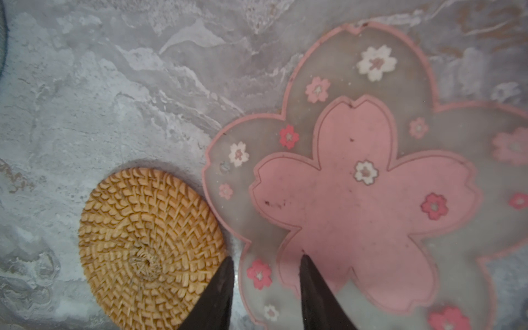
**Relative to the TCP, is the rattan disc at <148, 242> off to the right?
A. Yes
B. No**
B. No

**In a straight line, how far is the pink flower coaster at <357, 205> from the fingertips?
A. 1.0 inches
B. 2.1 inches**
B. 2.1 inches

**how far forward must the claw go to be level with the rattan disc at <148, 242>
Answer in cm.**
1.9 centimetres.

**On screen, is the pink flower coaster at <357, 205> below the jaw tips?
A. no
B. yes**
A. no

